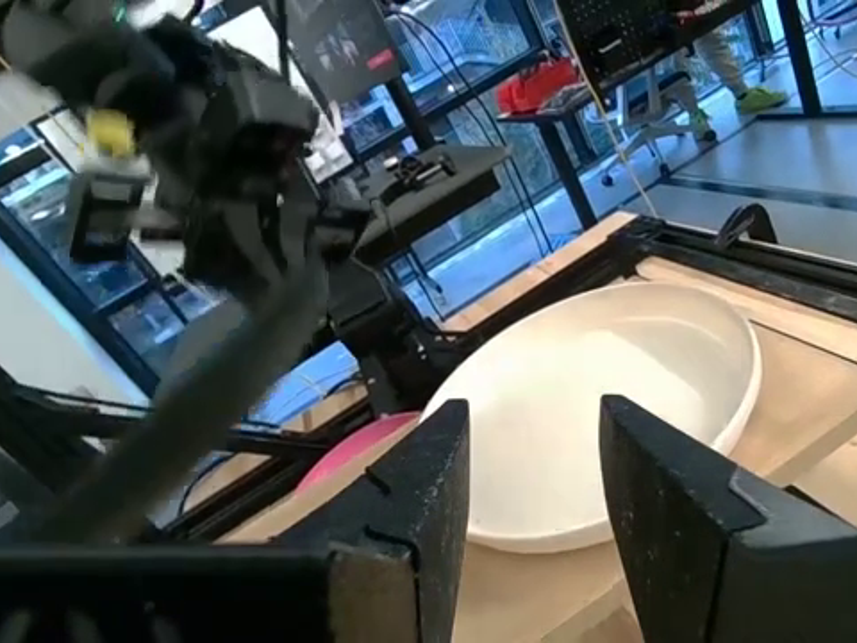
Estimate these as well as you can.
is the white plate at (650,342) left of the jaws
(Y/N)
N
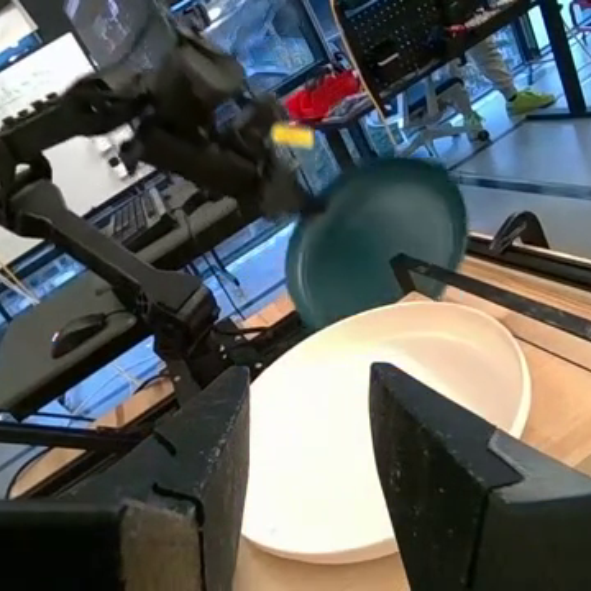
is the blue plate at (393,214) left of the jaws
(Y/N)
N
